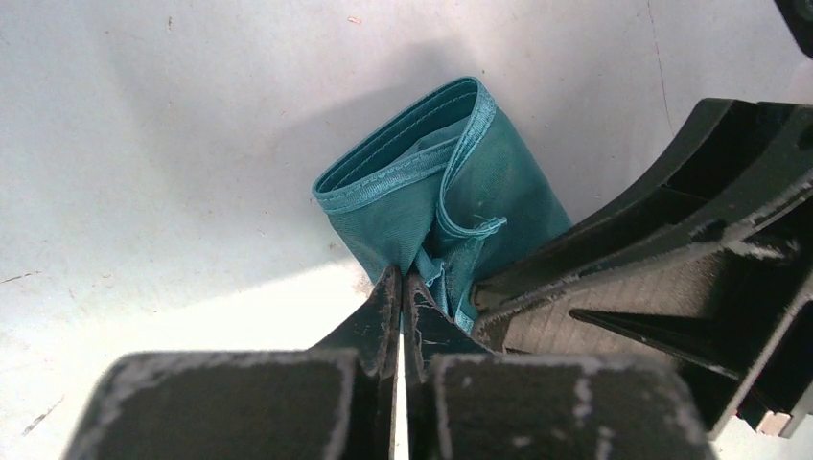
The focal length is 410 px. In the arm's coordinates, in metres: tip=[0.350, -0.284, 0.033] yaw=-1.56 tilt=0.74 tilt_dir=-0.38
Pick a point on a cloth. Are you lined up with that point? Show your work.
Cloth: at (438, 201)
Going straight down, the gripper lands at: (387, 264)
Error right in the picture ≈ 0.011 m
Error up in the picture ≈ 0.028 m
Picture right, in the arm's axes = (cos(yaw), sin(yaw)) = (cos(-1.56), sin(-1.56)) = (0.011, -1.000)
Picture up, in the arm's axes = (-sin(yaw), cos(yaw)) = (1.000, 0.011)
Move = error right · picture right + error up · picture up = 0.011 · (0.011, -1.000) + 0.028 · (1.000, 0.011) = (0.028, -0.011) m
Goal = tip + move = (0.350, -0.284) + (0.028, -0.011) = (0.378, -0.295) m
Distance to move = √(0.028² + (-0.011)²) = 0.030 m
Lined up (within 0.02 m)? 0.030 ≥ 0.02, so no
